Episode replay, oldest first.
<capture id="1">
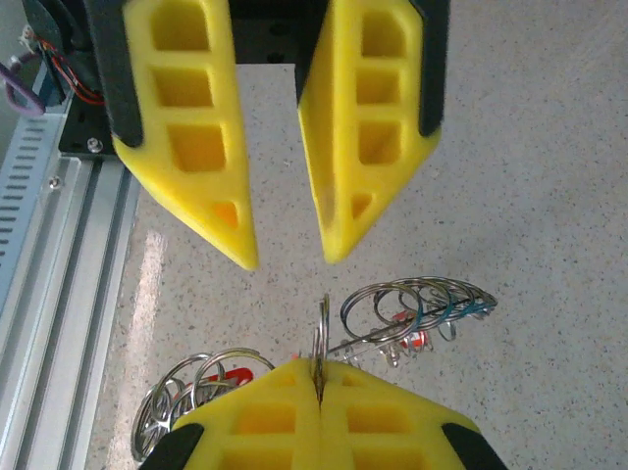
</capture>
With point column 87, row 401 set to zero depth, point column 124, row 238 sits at 5 centimetres.
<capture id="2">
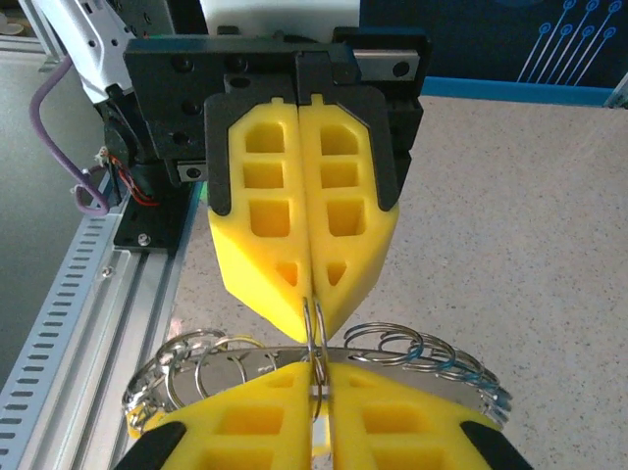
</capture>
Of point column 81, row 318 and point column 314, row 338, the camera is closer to point column 314, row 338.
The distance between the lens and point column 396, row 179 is 11 centimetres.
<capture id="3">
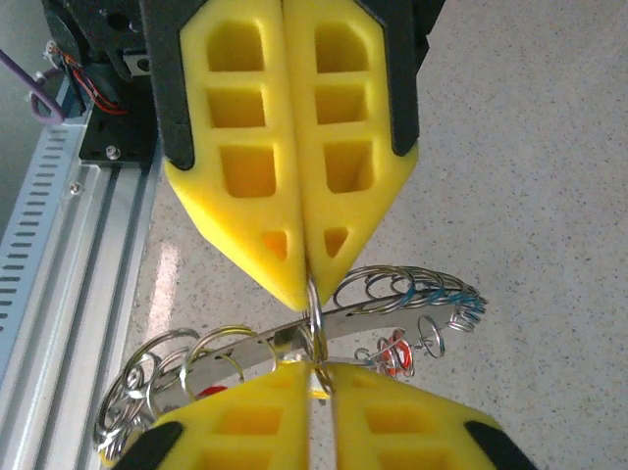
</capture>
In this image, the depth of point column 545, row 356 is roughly 34 centimetres.
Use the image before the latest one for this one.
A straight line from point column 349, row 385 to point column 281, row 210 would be 5 centimetres long.
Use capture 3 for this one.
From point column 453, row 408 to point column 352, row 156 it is 5 centimetres.
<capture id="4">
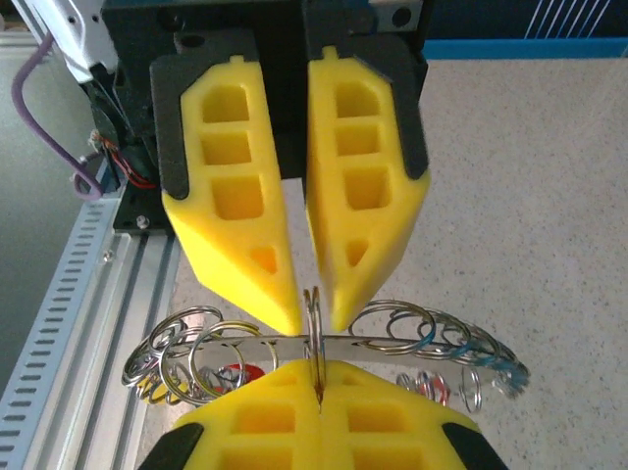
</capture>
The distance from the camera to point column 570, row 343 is 35 centimetres.
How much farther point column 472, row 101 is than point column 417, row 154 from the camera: 47 centimetres.
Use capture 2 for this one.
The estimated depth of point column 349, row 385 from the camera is 8 centimetres.
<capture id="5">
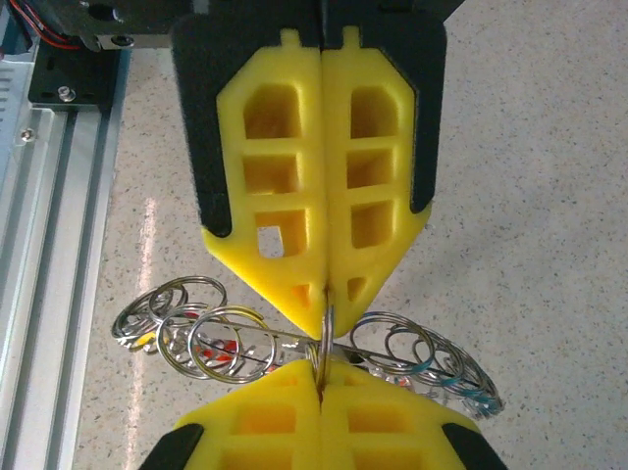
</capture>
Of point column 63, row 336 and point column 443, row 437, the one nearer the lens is point column 443, row 437.
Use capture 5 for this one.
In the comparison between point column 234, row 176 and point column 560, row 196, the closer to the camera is point column 234, row 176.
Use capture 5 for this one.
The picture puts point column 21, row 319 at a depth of 29 centimetres.
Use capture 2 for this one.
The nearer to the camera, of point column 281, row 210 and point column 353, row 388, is point column 353, row 388.
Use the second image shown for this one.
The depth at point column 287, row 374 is 8 centimetres.
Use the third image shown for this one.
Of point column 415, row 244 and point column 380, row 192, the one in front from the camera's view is point column 380, row 192.
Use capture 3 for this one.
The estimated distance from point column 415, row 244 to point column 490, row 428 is 32 centimetres.
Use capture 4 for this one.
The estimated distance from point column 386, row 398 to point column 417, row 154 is 5 centimetres.
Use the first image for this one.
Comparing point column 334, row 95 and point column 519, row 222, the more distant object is point column 519, row 222.
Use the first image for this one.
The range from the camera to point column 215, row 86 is 8 centimetres.
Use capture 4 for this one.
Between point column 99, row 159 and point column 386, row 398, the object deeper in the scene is point column 99, row 159.
